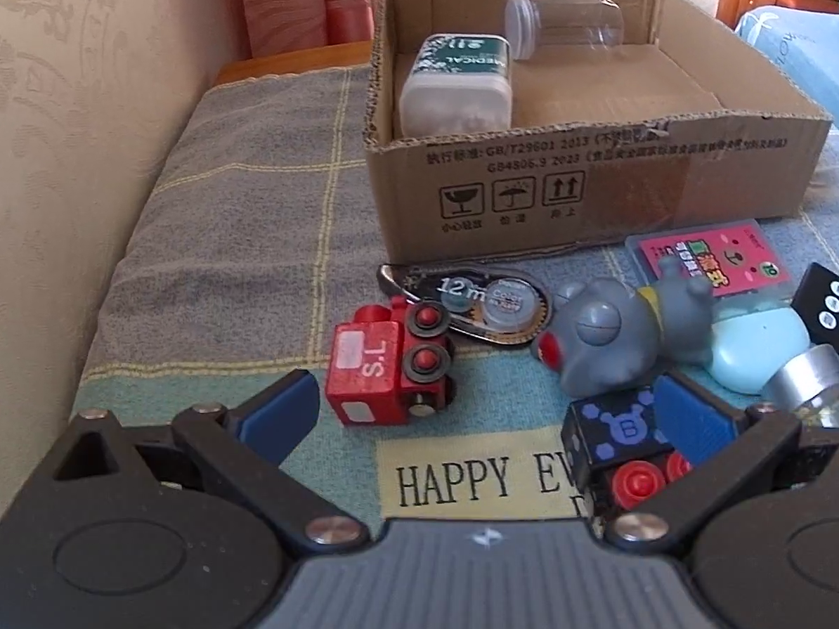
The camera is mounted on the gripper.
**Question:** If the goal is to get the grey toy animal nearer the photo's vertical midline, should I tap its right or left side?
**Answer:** Right.

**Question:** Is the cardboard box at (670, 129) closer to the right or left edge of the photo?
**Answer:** Right.

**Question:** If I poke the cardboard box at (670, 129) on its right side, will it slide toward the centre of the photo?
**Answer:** Yes.

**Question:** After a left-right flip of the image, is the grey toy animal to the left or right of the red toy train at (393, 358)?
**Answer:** Left.

